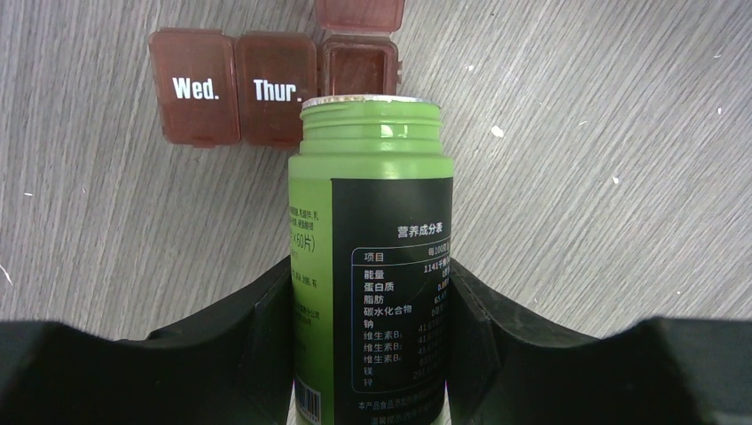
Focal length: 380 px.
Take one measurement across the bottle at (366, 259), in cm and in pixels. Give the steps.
Actual size: about 4.4 cm
Opposite edges: (291, 259), (449, 259)
Size in the image = 449 - 291 = 158 px
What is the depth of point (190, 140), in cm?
14.1
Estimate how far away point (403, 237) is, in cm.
9.6
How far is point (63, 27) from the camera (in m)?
0.146
